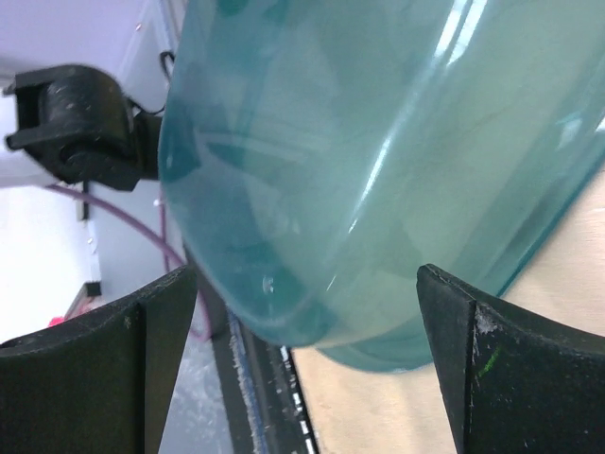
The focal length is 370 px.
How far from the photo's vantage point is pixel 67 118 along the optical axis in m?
0.264

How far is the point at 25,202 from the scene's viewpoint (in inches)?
41.14

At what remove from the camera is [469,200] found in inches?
7.15

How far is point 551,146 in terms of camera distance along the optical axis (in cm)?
15.5

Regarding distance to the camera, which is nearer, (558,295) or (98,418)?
(98,418)

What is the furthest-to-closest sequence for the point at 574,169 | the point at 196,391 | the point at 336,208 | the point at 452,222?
1. the point at 196,391
2. the point at 336,208
3. the point at 452,222
4. the point at 574,169

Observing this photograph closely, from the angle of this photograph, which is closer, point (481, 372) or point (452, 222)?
point (481, 372)

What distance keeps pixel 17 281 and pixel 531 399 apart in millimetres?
1244

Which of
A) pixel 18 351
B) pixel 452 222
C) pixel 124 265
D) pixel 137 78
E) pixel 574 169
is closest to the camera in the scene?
pixel 18 351

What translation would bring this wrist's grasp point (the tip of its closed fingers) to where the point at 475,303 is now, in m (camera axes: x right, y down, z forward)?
(0.046, 0.003, -0.050)

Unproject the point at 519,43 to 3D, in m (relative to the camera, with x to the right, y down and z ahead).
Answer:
(0.094, -0.084, 0.163)

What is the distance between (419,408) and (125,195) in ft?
1.788

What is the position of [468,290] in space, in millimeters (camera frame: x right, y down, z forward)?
(48, 18, 111)

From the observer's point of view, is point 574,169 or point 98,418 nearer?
point 98,418

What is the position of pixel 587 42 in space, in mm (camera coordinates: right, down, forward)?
(110, -75, 145)

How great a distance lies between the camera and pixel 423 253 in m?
0.200

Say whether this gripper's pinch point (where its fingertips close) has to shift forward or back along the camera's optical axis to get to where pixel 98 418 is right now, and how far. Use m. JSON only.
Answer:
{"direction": "back", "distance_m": 0.069}

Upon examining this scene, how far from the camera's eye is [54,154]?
271 millimetres

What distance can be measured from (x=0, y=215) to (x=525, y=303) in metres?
1.272

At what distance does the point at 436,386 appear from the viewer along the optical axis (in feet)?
0.643

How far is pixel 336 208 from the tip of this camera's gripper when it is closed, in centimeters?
10.3

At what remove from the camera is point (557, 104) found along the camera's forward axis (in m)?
0.153

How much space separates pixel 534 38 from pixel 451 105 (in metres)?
0.043

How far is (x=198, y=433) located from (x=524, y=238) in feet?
1.252

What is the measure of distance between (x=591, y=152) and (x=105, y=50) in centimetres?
63.9

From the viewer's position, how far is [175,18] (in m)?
0.444

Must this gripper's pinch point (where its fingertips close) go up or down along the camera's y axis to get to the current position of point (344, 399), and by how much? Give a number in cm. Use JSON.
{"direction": "down", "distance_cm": 9.6}
